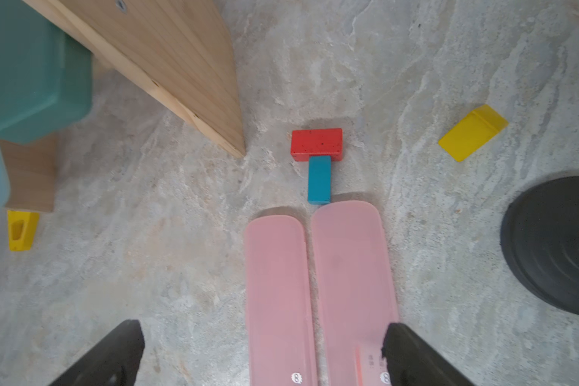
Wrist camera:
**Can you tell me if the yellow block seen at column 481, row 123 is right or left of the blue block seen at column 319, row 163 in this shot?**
right

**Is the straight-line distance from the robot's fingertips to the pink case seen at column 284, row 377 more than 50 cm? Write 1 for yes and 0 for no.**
0

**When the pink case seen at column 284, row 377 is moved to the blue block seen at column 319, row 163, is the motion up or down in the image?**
up

